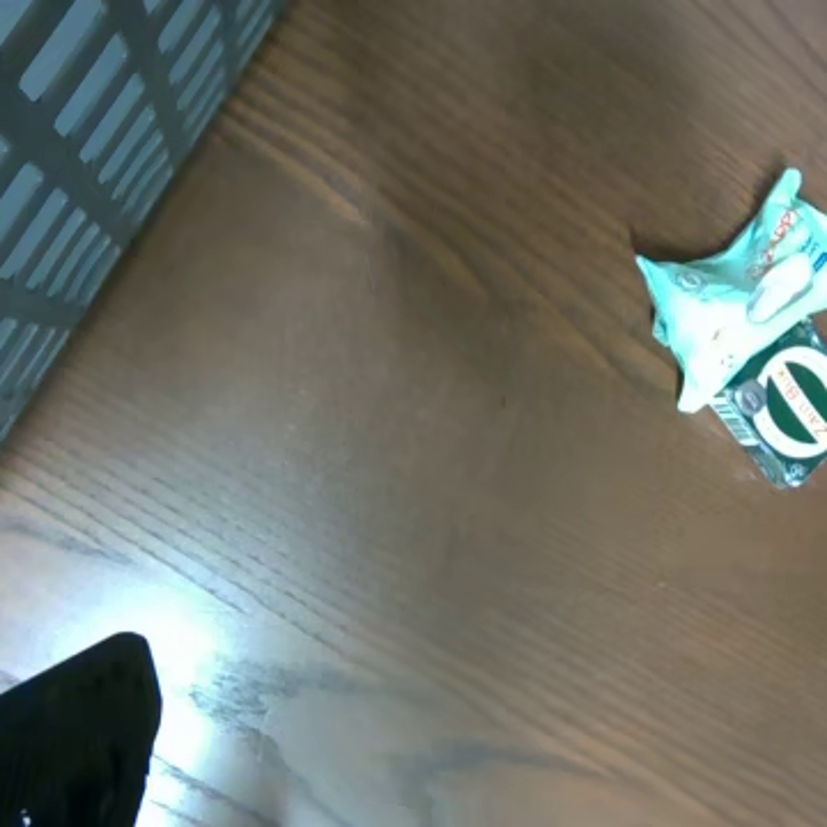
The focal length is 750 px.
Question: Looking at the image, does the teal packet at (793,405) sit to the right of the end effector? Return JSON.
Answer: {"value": true}

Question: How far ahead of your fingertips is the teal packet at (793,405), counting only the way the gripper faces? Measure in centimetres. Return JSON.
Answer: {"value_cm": 26.9}

